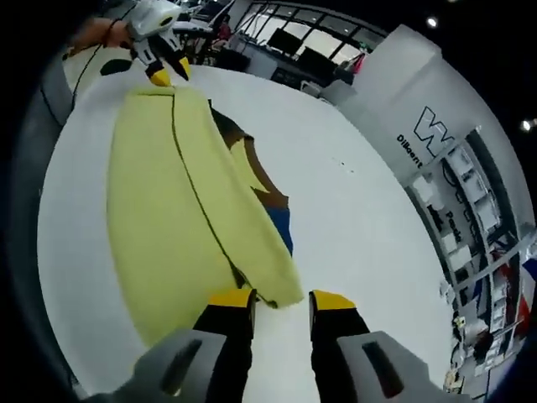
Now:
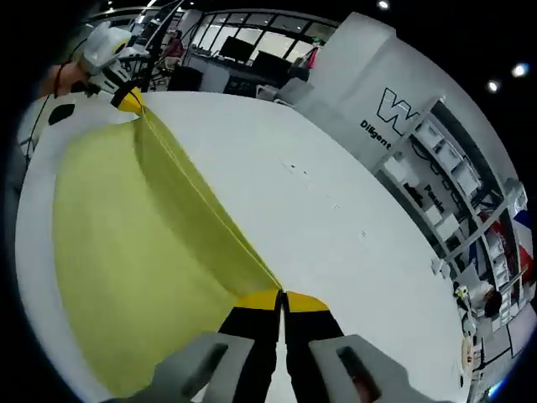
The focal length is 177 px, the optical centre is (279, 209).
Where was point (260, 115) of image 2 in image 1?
[308, 110]
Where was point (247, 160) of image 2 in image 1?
[298, 151]
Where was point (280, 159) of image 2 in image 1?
[326, 157]
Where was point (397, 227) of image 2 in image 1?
[417, 245]
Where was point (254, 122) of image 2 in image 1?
[304, 117]
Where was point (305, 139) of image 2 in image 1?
[348, 143]
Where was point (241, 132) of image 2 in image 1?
[292, 123]
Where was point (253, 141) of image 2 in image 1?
[303, 134]
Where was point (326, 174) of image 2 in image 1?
[364, 180]
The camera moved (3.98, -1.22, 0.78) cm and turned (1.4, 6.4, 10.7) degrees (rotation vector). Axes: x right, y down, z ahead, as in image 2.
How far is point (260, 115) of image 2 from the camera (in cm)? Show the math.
Match in image 1: (308, 110)
Lens distortion: too large to triangulate
Estimated depth ~ 51.4 cm
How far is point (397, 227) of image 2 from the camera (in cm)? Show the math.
Match in image 1: (417, 245)
Lens distortion: too large to triangulate
Estimated depth ~ 60.3 cm
